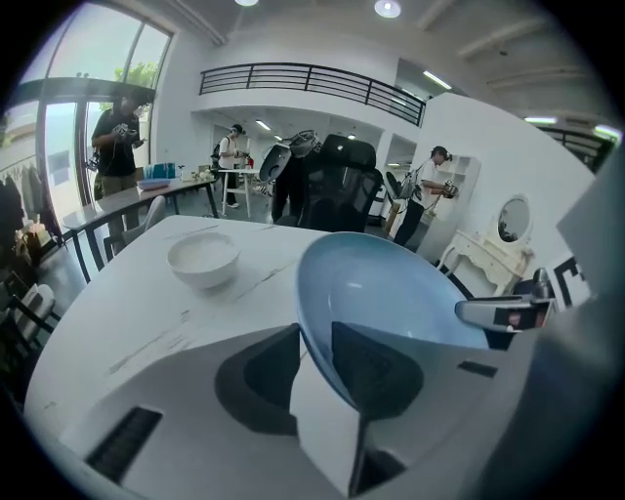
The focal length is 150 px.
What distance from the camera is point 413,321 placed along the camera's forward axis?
0.144m

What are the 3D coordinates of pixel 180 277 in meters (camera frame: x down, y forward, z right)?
(0.030, 0.134, -0.150)

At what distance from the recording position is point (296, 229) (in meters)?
0.397

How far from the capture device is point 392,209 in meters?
2.823

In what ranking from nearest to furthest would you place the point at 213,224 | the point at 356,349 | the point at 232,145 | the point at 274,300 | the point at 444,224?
the point at 356,349 < the point at 274,300 < the point at 213,224 < the point at 444,224 < the point at 232,145

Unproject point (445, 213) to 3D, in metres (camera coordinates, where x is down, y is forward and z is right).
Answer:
(-0.629, 1.890, 2.204)

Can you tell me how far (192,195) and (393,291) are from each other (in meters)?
4.384

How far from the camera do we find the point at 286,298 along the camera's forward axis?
0.202 metres

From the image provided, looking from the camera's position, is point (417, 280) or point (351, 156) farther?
point (351, 156)

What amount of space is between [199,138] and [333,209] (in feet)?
17.323

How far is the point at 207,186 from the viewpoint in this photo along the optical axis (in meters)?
1.025

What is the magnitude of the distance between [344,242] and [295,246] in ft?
0.555

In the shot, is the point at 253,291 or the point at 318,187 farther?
the point at 318,187

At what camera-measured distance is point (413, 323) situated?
14.3cm

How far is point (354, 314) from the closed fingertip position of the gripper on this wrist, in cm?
5.0

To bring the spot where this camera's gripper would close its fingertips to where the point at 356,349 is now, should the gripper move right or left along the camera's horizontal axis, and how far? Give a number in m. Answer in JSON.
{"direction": "right", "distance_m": 0.019}

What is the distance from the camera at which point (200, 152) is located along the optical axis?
345.1cm

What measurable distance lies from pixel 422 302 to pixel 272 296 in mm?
197

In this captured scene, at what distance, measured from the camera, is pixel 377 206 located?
3.061m

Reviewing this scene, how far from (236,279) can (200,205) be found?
3257mm

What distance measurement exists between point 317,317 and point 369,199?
944 mm

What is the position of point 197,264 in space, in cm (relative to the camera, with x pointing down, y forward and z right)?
(1.8, 17.6, -16.0)

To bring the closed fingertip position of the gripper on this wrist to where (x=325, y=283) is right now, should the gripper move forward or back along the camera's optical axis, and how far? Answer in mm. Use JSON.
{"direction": "forward", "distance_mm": 35}

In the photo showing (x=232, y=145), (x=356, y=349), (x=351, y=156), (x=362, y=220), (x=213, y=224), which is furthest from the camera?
(x=232, y=145)

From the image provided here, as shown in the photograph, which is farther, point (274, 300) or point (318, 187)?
point (318, 187)

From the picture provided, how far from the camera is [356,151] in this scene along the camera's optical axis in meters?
0.772

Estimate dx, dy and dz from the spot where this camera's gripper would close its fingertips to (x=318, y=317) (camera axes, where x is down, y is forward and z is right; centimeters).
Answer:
(0.7, 1.7, -0.2)
